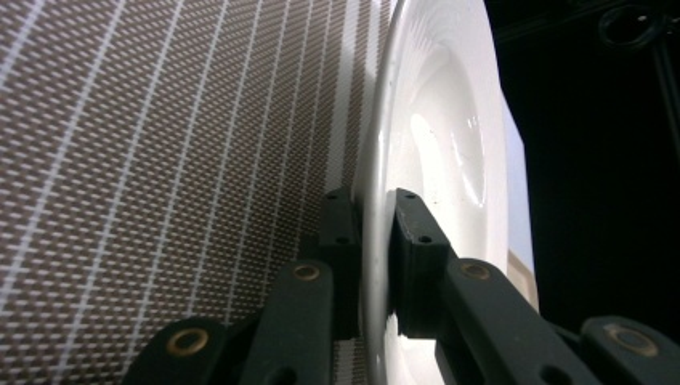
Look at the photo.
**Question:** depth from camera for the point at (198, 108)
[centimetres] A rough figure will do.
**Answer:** 10 centimetres.

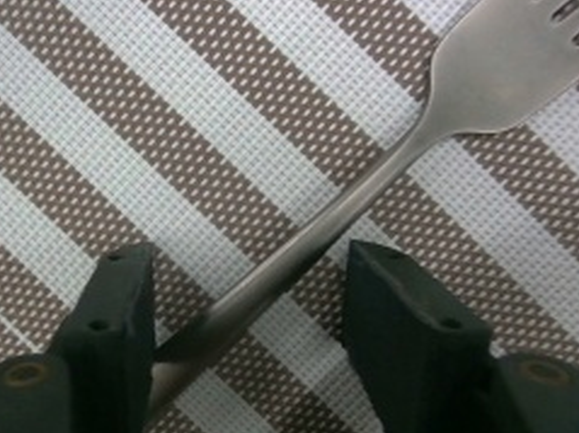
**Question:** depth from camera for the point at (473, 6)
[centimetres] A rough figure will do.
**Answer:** 11 centimetres.

